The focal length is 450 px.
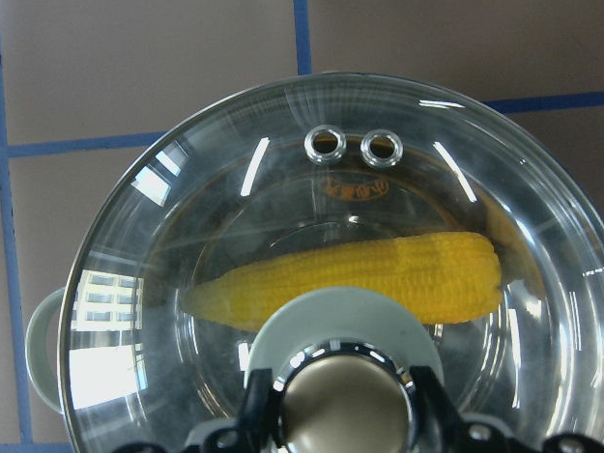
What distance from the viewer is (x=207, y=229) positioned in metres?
0.246

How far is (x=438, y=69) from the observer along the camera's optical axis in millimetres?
320

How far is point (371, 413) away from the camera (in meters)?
0.134

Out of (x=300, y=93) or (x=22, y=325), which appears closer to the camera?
(x=300, y=93)

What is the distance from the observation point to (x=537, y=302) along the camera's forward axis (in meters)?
0.222

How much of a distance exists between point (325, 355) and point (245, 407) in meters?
0.029

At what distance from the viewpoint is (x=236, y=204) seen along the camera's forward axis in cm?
24.8

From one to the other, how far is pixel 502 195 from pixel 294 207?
0.115 m

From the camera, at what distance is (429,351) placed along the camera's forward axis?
6.22 inches

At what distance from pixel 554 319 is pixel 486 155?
0.285 ft

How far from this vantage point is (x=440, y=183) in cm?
23.3

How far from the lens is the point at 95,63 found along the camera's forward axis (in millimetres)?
346

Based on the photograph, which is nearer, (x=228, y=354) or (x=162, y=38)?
(x=228, y=354)

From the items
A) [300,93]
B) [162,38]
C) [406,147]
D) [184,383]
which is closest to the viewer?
[300,93]

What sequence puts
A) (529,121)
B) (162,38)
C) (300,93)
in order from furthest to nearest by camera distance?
(162,38) → (529,121) → (300,93)

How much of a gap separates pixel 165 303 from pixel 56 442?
21.7cm

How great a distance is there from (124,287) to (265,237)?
89 mm

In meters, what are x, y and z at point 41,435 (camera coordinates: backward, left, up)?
(-0.359, 0.209, -0.167)

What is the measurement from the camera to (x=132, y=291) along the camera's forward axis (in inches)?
8.58

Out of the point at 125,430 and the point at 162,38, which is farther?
the point at 162,38

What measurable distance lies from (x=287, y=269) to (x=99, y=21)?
10.01 inches

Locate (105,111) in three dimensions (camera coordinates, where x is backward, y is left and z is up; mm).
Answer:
(-346, 151, 89)

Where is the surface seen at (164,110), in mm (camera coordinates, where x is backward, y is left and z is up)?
(-341, 104, 88)
